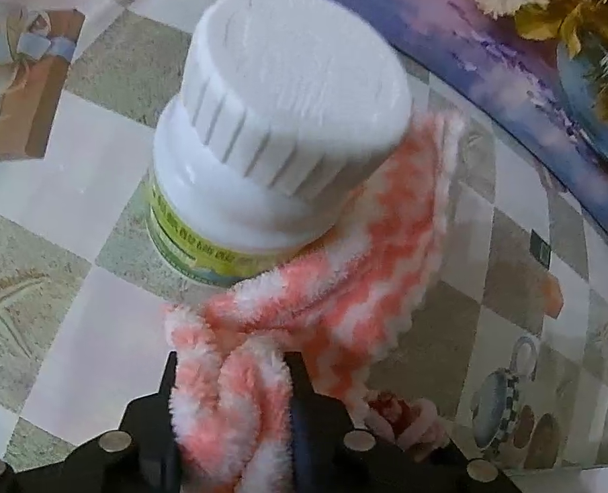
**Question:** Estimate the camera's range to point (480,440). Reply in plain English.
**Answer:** Point (480,440) has a depth from the camera of 19.1 cm.

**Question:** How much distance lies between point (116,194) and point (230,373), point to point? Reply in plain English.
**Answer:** The estimated distance from point (230,373) to point (116,194) is 9.6 cm.

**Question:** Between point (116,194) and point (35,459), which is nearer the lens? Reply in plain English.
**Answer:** Comparing point (35,459) with point (116,194), the nearer to the camera is point (35,459).

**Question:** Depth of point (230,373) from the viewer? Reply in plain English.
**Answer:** The distance between the lens and point (230,373) is 10.0 cm.

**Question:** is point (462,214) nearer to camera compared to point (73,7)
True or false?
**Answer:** false

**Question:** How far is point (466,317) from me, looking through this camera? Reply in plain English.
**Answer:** The estimated depth of point (466,317) from the camera is 20.8 cm.

